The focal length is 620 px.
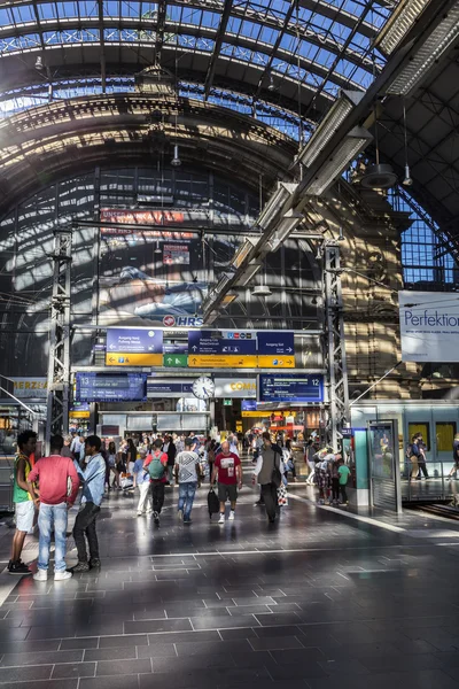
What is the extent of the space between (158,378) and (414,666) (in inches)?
1063

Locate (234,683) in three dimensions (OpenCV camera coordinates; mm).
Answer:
(37, 2417, 4426)

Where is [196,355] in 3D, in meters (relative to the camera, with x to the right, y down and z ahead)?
(-1.19, 0.40, 22.56)

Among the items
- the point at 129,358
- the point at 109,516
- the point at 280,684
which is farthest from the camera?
the point at 129,358

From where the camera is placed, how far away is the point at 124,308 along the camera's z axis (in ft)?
103

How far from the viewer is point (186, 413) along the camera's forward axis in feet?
101

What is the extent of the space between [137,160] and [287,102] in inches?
367

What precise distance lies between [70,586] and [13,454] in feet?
25.8

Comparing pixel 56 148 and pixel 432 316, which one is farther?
pixel 56 148

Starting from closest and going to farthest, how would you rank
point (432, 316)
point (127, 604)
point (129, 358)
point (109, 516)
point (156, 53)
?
point (127, 604)
point (109, 516)
point (432, 316)
point (129, 358)
point (156, 53)

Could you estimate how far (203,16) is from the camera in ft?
94.3

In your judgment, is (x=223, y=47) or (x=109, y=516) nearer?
(x=109, y=516)

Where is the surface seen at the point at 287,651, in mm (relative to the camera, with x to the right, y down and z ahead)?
(471, 2497, 5051)

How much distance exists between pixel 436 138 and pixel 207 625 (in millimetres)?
31930

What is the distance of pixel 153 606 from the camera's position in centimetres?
643

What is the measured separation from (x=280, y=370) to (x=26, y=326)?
47.1 feet

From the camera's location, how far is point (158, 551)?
9555 millimetres

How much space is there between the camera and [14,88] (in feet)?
104

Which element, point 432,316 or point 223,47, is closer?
point 432,316

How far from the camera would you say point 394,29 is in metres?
7.22

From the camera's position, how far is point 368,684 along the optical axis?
4.38 m

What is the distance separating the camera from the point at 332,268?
22234mm

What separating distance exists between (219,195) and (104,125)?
274 inches
